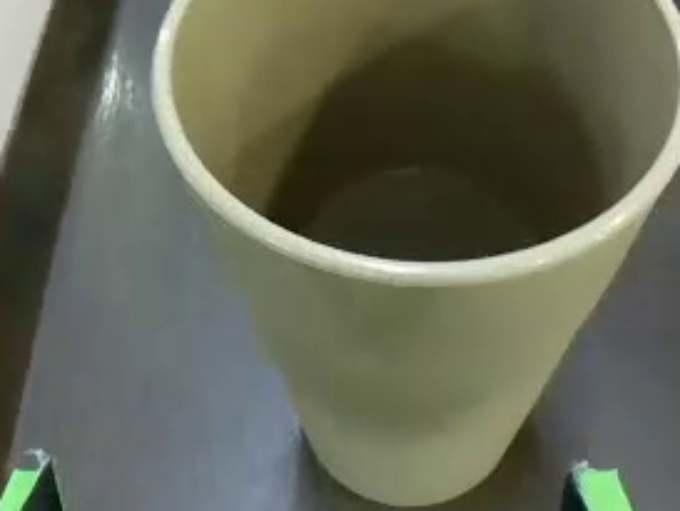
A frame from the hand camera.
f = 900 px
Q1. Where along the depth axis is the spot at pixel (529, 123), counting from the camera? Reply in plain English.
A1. The photo places the spot at pixel (529, 123) at a depth of 202 mm.

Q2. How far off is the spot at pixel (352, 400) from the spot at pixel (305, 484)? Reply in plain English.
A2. The vector from the spot at pixel (305, 484) to the spot at pixel (352, 400) has a length of 104 mm.

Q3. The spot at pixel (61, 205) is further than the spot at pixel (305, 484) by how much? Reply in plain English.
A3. The spot at pixel (61, 205) sits deeper in the scene than the spot at pixel (305, 484), by 57 mm.

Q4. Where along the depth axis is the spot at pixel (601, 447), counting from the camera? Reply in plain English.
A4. The spot at pixel (601, 447) has a depth from the camera of 266 mm.

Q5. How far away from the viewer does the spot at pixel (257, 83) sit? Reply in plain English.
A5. In this image, the depth of the spot at pixel (257, 83) is roughly 180 mm.

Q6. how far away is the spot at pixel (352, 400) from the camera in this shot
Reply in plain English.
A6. From the lens, the spot at pixel (352, 400) is about 171 mm away.

